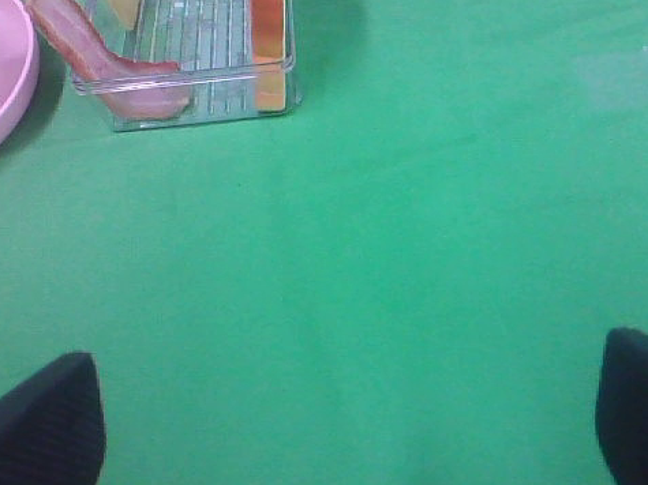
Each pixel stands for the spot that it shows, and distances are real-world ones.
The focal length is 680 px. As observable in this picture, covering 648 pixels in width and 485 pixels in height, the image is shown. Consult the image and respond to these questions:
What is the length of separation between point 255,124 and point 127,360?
16.3 cm

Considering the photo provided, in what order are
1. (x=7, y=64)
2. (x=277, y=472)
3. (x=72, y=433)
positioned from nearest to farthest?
(x=72, y=433)
(x=277, y=472)
(x=7, y=64)

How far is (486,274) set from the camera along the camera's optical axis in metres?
0.36

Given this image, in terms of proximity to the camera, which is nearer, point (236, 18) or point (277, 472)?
point (277, 472)

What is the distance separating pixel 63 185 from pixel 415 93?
0.22 metres

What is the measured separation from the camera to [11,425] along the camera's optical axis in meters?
0.09

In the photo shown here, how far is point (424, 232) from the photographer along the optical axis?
37.5cm

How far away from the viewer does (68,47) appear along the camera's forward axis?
388mm

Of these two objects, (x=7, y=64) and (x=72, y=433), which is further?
(x=7, y=64)

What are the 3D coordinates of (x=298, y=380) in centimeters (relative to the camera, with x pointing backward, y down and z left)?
(-33.9, 6.8, 1.3)

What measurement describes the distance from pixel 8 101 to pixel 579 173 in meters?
0.34

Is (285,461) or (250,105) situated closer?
(285,461)

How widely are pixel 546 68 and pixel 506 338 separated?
0.19 meters

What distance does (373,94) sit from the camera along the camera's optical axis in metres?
0.43

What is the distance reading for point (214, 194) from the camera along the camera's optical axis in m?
0.40

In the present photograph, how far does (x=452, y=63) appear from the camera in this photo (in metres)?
0.44

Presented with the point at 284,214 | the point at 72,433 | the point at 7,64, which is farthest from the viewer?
the point at 7,64

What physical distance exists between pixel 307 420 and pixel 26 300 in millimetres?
169

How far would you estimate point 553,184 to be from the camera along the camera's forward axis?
38.3 centimetres

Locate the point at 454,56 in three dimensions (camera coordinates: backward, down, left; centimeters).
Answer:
(-44.1, -12.2, -8.6)

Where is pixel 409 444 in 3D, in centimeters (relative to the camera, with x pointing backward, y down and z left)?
(-31.8, 9.3, -4.0)

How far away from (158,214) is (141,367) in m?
0.09

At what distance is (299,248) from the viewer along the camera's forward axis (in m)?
0.38
